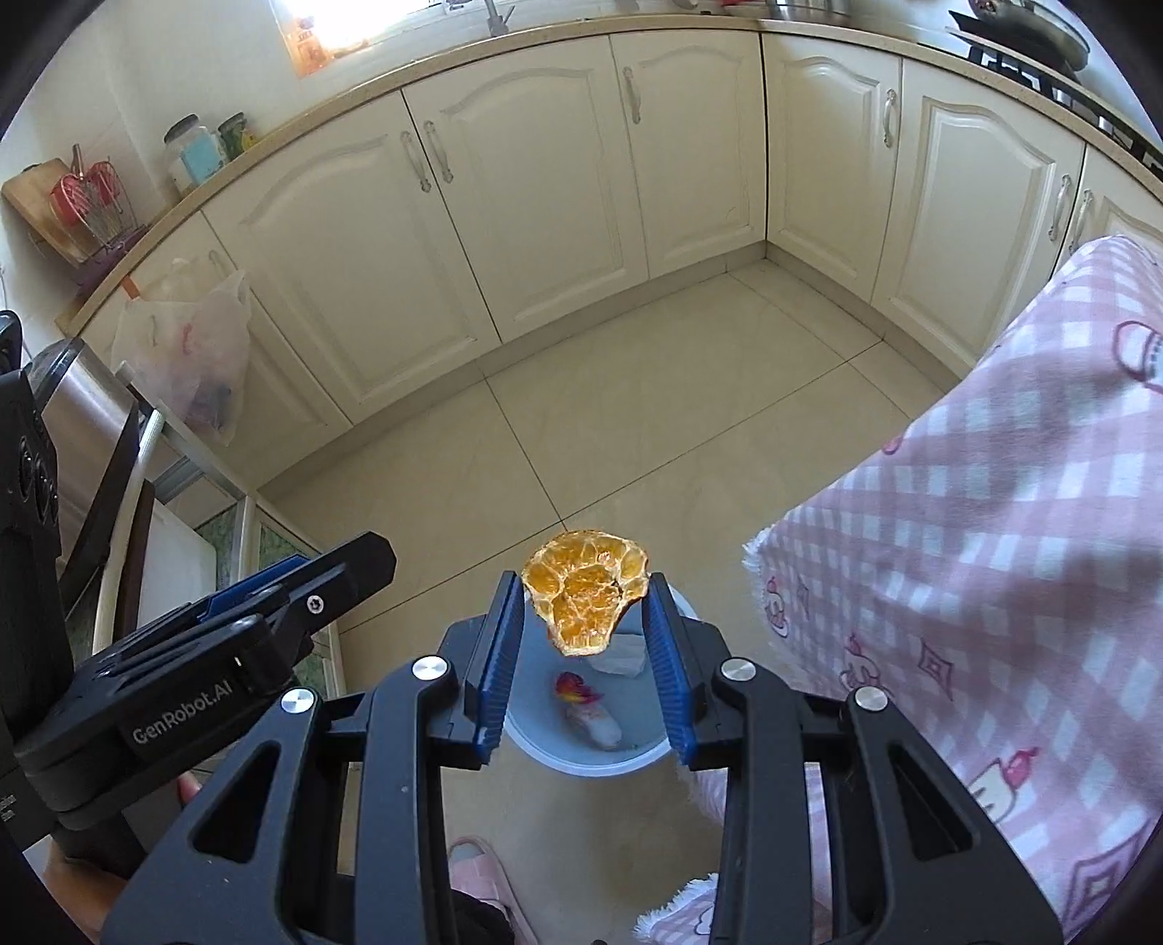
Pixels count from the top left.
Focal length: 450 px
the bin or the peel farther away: bin
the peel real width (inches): 1.4
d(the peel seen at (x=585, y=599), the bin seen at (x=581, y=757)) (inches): 17.5
